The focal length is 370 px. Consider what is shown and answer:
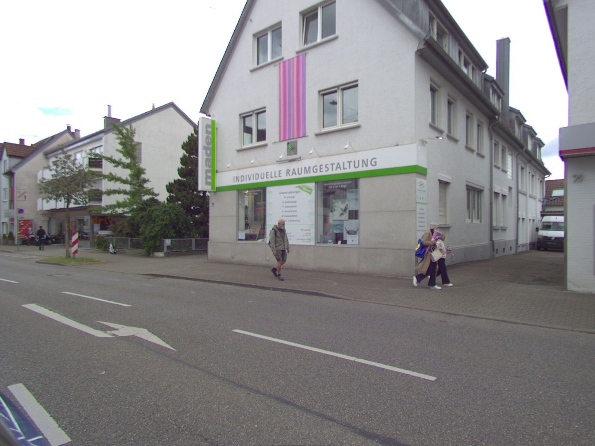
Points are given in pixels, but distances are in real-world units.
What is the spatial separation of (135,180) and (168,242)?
10.1 metres

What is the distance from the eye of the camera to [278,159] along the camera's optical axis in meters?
14.2

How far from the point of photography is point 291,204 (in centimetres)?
1362

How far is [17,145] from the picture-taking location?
40918 mm

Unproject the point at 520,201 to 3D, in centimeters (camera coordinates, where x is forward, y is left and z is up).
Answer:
(2410, -1455, 138)

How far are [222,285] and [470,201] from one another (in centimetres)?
1108

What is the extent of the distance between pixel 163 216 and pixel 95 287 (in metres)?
10.0

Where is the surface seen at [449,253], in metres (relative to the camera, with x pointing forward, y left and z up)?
(9.50, -3.89, -0.76)

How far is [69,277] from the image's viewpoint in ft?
41.8

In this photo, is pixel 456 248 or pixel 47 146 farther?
pixel 47 146

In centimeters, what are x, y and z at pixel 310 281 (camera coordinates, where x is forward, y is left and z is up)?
(1072, -38, -163)

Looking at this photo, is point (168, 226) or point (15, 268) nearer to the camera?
point (15, 268)

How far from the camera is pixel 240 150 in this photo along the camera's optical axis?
50.8 ft

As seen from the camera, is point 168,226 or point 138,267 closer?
point 138,267

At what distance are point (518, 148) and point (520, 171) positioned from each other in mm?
2624

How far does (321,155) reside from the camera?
1284 centimetres

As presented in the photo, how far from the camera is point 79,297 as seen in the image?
8515 mm

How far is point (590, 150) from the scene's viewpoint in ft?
25.3

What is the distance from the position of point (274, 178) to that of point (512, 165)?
15.5m

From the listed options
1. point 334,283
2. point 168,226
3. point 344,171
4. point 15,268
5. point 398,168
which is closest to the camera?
point 334,283

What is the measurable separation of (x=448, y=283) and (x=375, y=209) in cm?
320

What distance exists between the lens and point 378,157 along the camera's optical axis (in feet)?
37.2

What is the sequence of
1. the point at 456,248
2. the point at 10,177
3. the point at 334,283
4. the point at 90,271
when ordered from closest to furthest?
1. the point at 334,283
2. the point at 456,248
3. the point at 90,271
4. the point at 10,177
